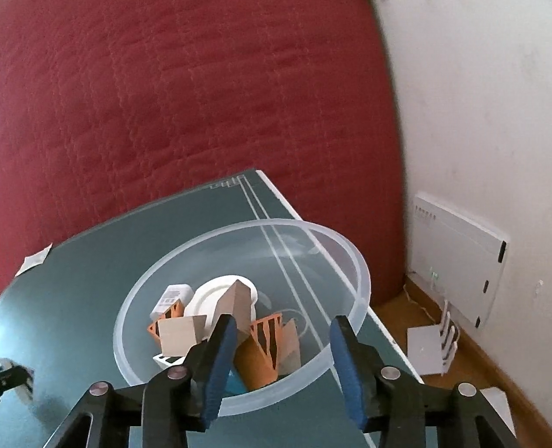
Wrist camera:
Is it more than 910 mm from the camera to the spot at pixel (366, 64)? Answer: No
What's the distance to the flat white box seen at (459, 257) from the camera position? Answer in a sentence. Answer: The depth is 685 mm.
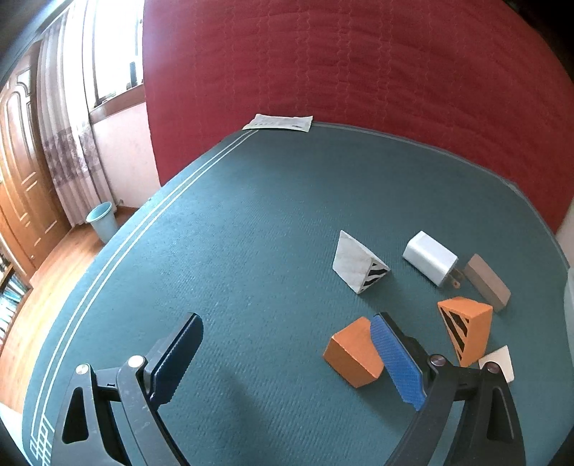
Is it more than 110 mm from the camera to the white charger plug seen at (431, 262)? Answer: Yes
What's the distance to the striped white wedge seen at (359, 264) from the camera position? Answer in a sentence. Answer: The depth is 135 mm.
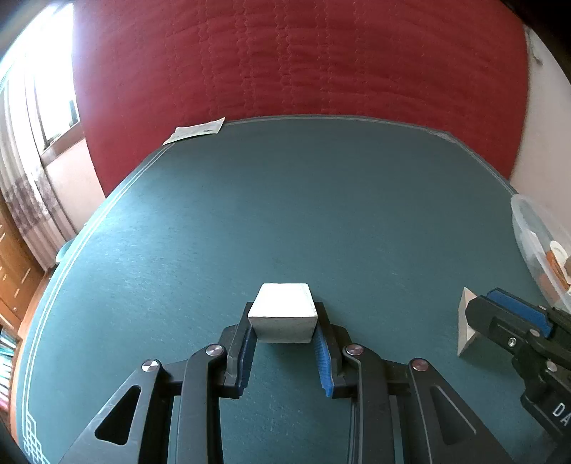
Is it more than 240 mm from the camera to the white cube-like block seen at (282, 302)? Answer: No
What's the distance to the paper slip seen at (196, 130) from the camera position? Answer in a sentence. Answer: The depth is 431 mm.
